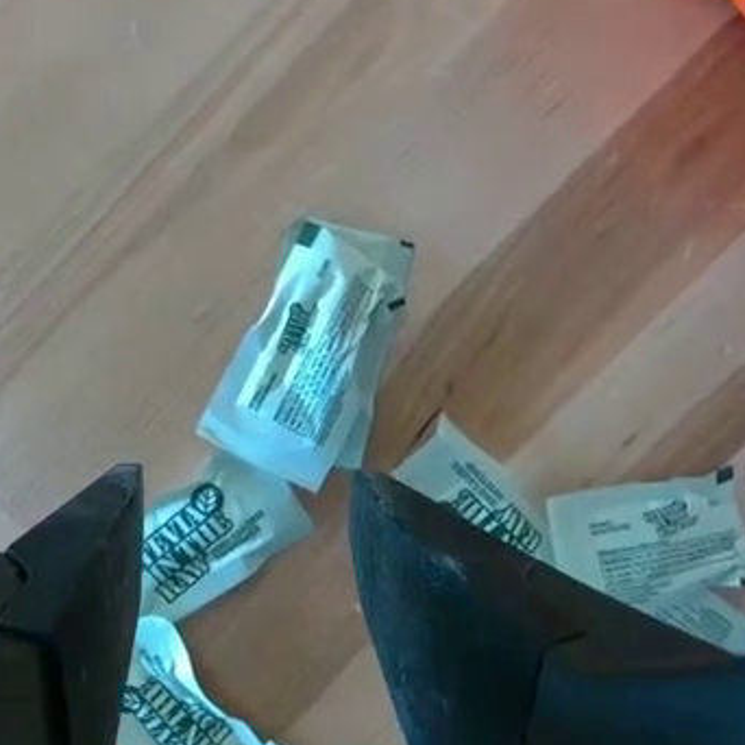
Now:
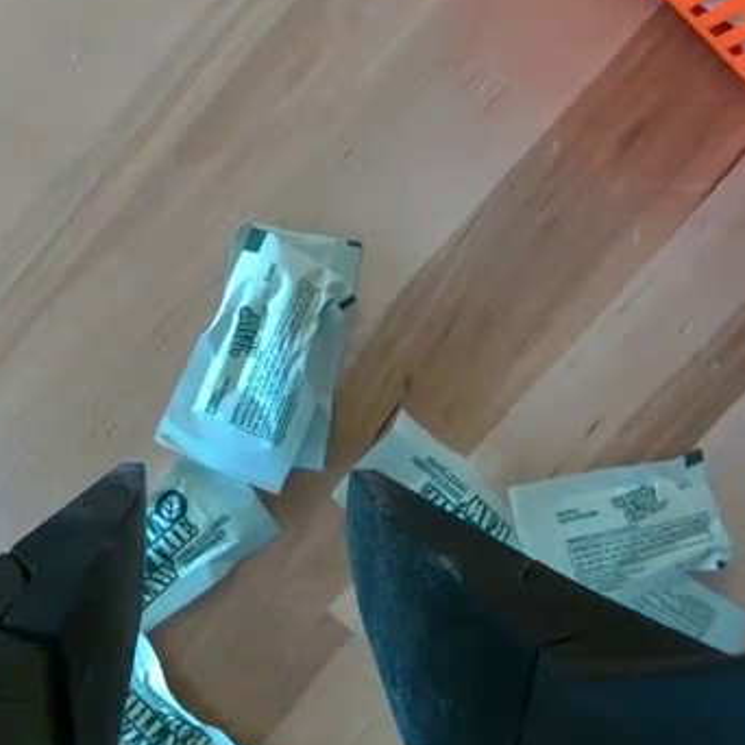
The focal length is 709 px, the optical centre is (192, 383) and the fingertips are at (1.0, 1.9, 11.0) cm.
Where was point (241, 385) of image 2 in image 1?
[287, 382]
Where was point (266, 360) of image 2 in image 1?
[315, 358]
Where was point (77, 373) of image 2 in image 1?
[119, 360]
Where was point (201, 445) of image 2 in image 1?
[242, 440]
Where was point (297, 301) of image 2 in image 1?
[348, 300]
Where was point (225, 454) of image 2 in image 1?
[266, 450]
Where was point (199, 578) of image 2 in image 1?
[231, 572]
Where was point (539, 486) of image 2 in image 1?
[575, 498]
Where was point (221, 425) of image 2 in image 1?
[263, 421]
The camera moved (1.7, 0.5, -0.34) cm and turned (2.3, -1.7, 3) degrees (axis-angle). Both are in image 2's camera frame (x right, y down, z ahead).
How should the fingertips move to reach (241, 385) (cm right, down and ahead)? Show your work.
Match in image 1: (287, 382)
Lens distortion: small
Without the rotation = (287, 382) rotated by (-2.3, 1.7, -3) degrees = (309, 405)
Disparity in x = 309 - 241 = 68 px
Pixels from centre = 309 - 192 = 117 px
Depth = (focal length * move right - pixels from centre * move ahead) / disparity = (709 * 1.7 - 117 * (-0.34)) / 68 = (1205.3 - (-39.78)) / 68 = 1245.08 / 68 = 18.3 cm
Right of the camera = (x - centre x) * depth / focal length = (241 - 192) * 18.3 / 709 = 1.3 cm
Down from the camera = (y - centre y) * depth / focal length = (385 - 383) * 18.3 / 709 = 0.1 cm
From the fingertips = (right, down, depth) - fingertips = (1.3, 0.1, 18.3) - (1.0, 1.9, 11.0) = (0.3, -1.8, 7.3) cm
Between the fingers? no
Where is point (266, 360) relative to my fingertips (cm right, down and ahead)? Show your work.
Match in image 1: (315, 358)
Lens distortion: small
Without the rotation = (315, 358) rotated by (-2.3, 1.7, -3) degrees = (336, 379)
Disparity in x = 336 - 266 = 70 px
Pixels from centre = 336 - 192 = 144 px
Depth = (focal length * move right - pixels from centre * move ahead) / disparity = (709 * 1.7 - 144 * (-0.34)) / 70 = (1205.3 - (-48.96)) / 70 = 1254.26 / 70 = 17.9 cm
Right of the camera = (x - centre x) * depth / focal length = (266 - 192) * 17.9 / 709 = 1.9 cm
Down from the camera = (y - centre y) * depth / focal length = (360 - 383) * 17.9 / 709 = -0.6 cm
From the fingertips = (right, down, depth) - fingertips = (1.9, -0.6, 17.9) - (1.0, 1.9, 11.0) = (0.9, -2.5, 6.9) cm
Between the fingers? no
